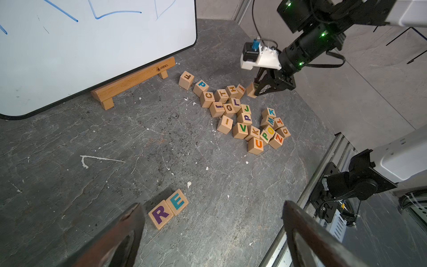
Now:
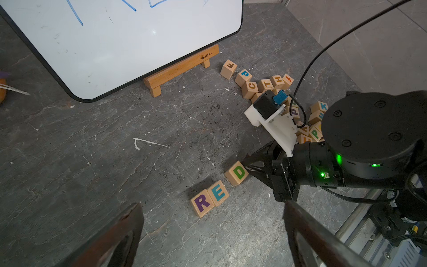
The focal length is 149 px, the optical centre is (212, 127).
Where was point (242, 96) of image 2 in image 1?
[201, 105]
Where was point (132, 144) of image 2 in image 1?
[79, 162]
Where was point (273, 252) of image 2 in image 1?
[233, 249]
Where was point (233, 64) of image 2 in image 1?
[190, 75]
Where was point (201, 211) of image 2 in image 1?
[159, 223]
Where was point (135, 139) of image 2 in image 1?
[83, 157]
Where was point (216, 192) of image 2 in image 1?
[174, 201]
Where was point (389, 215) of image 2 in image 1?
[323, 197]
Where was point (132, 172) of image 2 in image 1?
[79, 193]
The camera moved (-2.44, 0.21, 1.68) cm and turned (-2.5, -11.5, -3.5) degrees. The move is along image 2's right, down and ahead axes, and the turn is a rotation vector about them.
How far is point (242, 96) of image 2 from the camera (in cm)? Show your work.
In image 1: (201, 105)
Lens distortion: small
With the camera's turn undone = (201, 105) rotated by (2.5, 11.5, 3.5) degrees = (233, 98)
Parallax in x = 233 - 242 = -9 px, too small to triangulate
Estimated depth ≈ 39.4 cm
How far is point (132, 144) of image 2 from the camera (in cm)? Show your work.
In image 1: (79, 162)
Lens distortion: small
With the camera's turn undone = (79, 162) rotated by (2.5, 11.5, 3.5) degrees = (124, 145)
Parallax in x = 124 - 132 = -8 px, too small to triangulate
Estimated depth ≈ 27.9 cm
